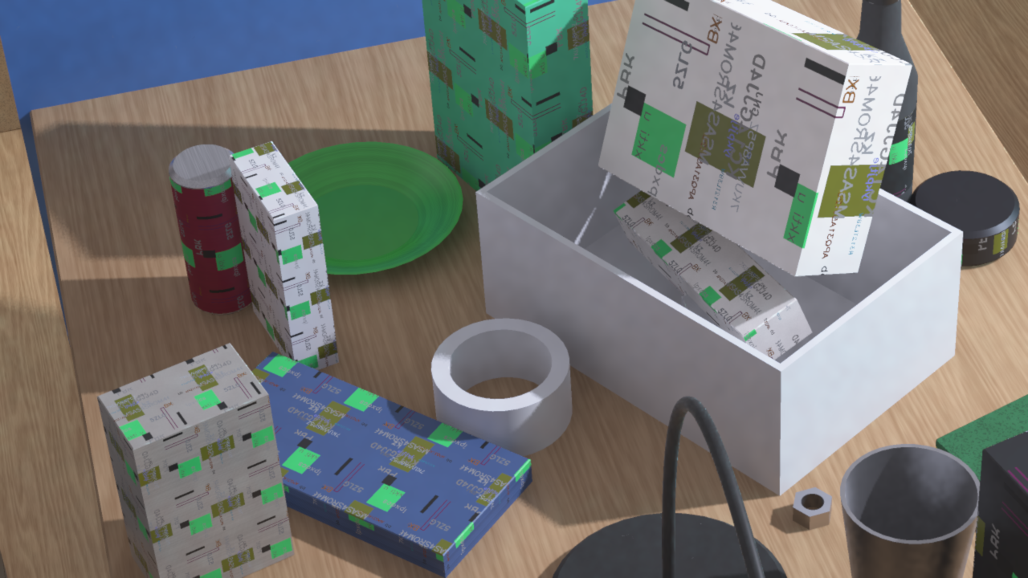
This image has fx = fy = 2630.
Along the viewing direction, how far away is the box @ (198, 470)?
Approx. 1.76 meters.
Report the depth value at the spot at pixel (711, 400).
Approx. 1.87 meters.
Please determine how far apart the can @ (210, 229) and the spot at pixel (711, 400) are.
Approx. 0.41 meters.
